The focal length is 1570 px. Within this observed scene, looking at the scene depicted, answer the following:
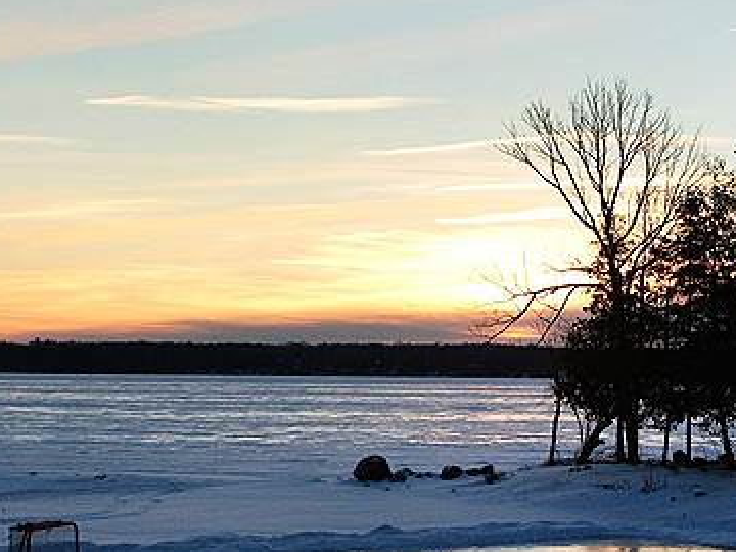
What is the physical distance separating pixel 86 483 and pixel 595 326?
66.4 feet

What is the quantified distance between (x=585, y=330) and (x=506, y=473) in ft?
23.7

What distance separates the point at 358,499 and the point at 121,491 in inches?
427

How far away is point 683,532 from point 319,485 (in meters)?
20.8

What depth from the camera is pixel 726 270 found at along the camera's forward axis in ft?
192

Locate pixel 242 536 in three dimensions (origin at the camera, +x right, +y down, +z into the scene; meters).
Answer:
(-2.96, 6.20, 37.69)

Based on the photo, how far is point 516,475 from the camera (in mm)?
56341

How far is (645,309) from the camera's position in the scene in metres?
58.2

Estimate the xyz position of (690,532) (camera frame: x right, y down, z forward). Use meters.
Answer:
(8.41, 6.73, 40.36)

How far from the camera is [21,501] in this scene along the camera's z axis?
53778 millimetres

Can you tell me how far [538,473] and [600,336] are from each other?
641 centimetres

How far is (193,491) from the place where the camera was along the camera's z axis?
5688 centimetres

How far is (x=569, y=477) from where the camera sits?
2054 inches

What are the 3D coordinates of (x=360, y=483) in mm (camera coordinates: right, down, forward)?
(-250, 7781, 59019)

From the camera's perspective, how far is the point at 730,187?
2377 inches

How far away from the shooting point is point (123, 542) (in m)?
37.3

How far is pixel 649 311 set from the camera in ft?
191
